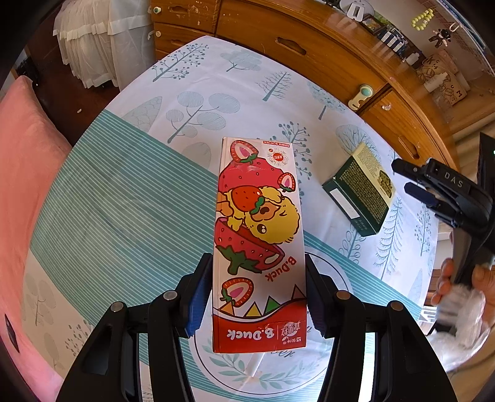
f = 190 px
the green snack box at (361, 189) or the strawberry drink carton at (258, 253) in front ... the strawberry drink carton
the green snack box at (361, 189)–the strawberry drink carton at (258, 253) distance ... 17 cm
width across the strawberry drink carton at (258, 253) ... 5 cm
